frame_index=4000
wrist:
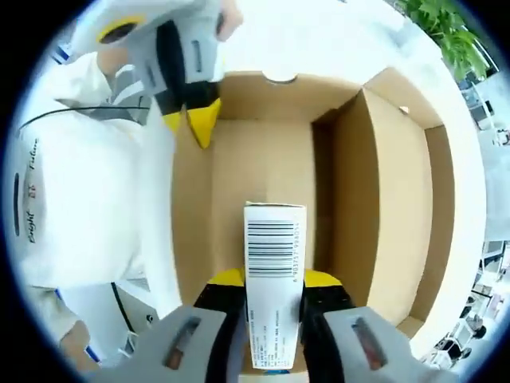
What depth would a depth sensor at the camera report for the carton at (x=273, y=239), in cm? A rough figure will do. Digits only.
7
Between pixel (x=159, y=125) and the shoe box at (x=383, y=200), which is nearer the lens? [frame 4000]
shoe box at (x=383, y=200)
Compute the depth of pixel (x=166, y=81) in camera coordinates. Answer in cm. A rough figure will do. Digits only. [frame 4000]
9
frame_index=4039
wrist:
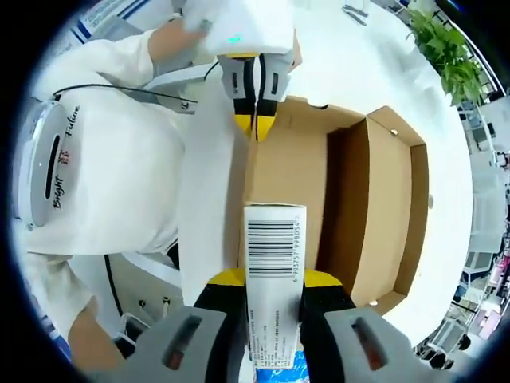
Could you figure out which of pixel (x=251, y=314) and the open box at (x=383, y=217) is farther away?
open box at (x=383, y=217)
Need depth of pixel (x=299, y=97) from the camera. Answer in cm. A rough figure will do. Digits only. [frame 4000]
14
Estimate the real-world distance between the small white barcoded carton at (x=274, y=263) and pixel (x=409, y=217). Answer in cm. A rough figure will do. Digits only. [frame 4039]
31
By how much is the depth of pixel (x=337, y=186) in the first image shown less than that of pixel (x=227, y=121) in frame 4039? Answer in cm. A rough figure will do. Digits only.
8
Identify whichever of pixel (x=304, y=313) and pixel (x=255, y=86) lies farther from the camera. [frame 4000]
pixel (x=255, y=86)
